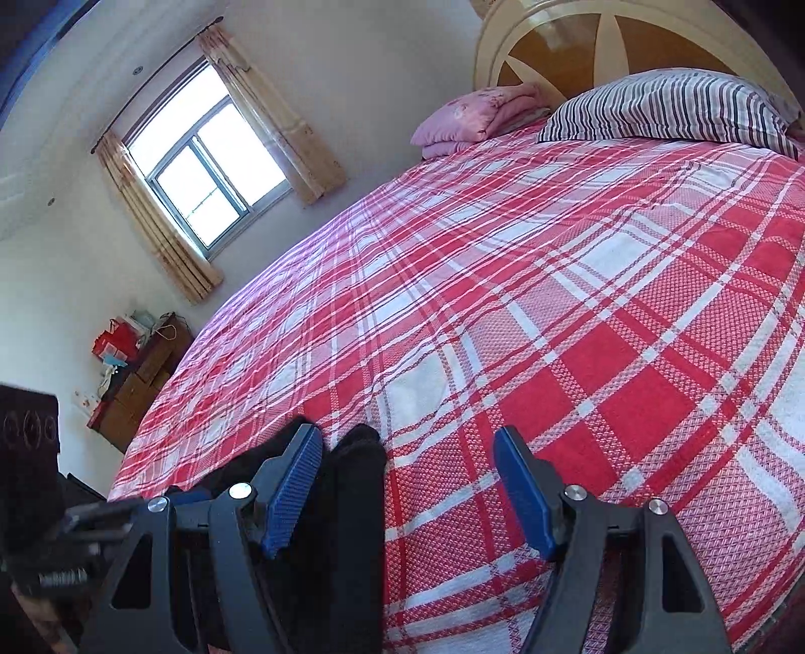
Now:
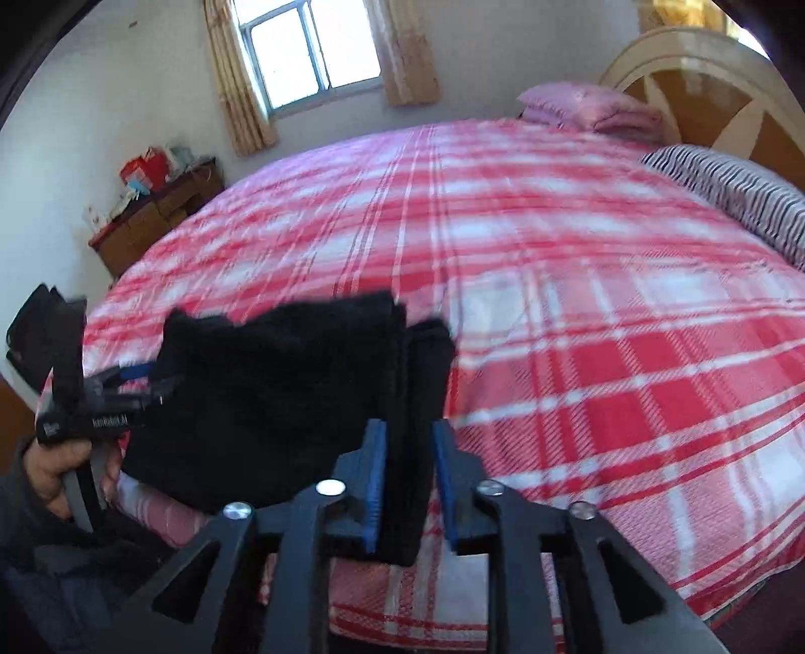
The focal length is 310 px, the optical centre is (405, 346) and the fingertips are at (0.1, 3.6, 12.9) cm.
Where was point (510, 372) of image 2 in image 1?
[444, 457]
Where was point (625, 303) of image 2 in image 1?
[550, 314]
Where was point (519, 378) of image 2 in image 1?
[453, 461]
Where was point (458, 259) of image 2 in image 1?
[382, 347]
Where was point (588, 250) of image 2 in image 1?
[503, 272]
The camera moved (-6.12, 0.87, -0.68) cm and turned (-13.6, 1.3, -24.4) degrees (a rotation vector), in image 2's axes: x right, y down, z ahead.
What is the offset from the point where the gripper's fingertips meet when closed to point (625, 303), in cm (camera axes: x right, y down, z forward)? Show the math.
Match in image 1: (550, 314)
Lens distortion: too large to triangulate
Depth ≈ 17.5 cm
Right of the camera ≈ 15.3 cm
Down from the camera ≈ -3.0 cm
Offset = (right, down, depth) - fingertips = (15.3, -3.0, 17.5) - (0.1, 3.6, 12.9) = (15.2, -6.6, 4.6) cm
Between the fingers? no
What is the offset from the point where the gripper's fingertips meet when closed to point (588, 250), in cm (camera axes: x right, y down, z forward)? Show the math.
Match in image 1: (503, 272)
Lens distortion: too large to triangulate
Depth ≈ 24.3 cm
Right of the camera ≈ 17.1 cm
Down from the camera ≈ -9.0 cm
Offset = (right, down, depth) - fingertips = (17.1, -9.0, 24.3) - (0.1, 3.6, 12.9) = (17.0, -12.6, 11.4) cm
Between the fingers? no
